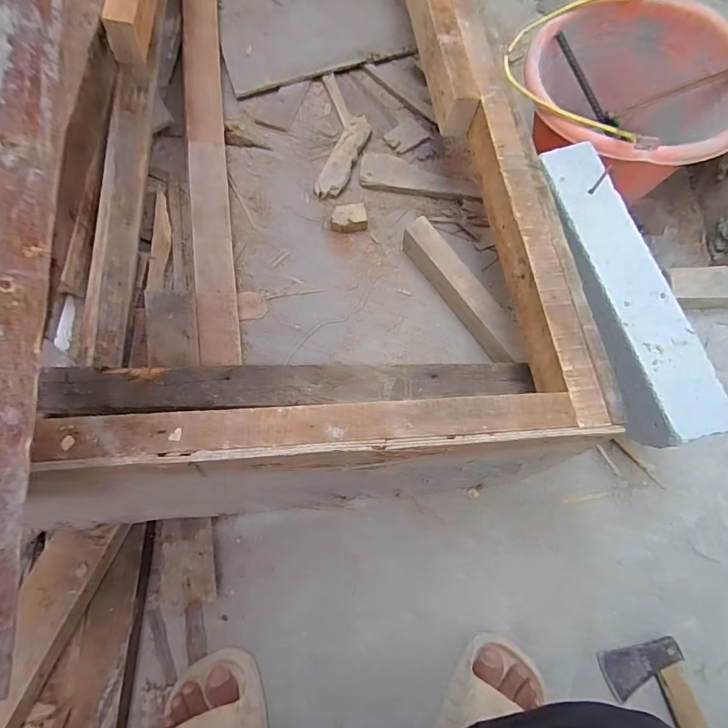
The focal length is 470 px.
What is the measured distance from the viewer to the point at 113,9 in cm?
61.6

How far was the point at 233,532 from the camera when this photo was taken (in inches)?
25.52

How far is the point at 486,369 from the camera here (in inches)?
22.48

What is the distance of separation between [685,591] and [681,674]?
10.2 centimetres

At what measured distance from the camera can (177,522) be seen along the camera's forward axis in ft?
1.923

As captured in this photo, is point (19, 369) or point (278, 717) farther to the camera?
point (278, 717)

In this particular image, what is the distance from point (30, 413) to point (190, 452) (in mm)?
130

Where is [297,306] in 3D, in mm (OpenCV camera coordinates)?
(-105, -90, 755)

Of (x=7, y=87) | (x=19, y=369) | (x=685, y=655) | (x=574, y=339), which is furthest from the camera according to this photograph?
(x=685, y=655)

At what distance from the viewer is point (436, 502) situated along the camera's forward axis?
63.6 centimetres

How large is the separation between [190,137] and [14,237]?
644 millimetres

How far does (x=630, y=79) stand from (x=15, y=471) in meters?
0.874

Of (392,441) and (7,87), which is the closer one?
(7,87)

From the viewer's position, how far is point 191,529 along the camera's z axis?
0.591 metres

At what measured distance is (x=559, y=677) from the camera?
57.3 cm

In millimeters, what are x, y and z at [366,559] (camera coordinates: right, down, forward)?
(4, 269, 628)

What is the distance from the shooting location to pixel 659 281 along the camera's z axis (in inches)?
20.66

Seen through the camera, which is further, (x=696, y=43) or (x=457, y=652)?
(x=696, y=43)

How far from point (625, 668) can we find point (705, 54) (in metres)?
0.821

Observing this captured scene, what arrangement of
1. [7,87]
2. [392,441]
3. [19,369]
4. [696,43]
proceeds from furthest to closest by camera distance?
[696,43] → [392,441] → [19,369] → [7,87]

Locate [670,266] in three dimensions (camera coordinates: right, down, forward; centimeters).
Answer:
(49.5, -15.6, 74.7)

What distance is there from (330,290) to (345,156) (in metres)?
0.237

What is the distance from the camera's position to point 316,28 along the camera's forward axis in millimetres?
911
